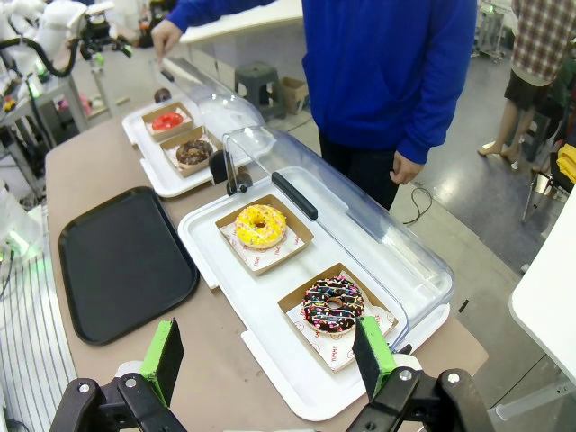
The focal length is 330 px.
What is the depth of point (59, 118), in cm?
295.6
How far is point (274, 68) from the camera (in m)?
2.546
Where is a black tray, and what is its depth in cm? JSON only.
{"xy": [129, 269], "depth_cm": 57.7}
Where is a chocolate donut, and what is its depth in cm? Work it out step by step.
Position in the image: (340, 292)
Opposite edges: (305, 311), (363, 299)
Size in pixels = √((363 - 305)² + (311 - 299)²) = 59 px
True size ≈ 9.1 cm
Distance = focal length · true size / size in pixels = 330 · 9.1 / 59 = 50.9 cm
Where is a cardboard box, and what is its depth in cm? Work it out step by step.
Position in the image: (268, 256)
Opposite edges: (233, 252), (292, 214)
Size in pixels = √((292 - 233)² + (252 - 214)²) = 70 px
True size ≈ 13.3 cm
Distance = focal length · true size / size in pixels = 330 · 13.3 / 70 = 62.7 cm
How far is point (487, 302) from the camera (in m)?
1.384
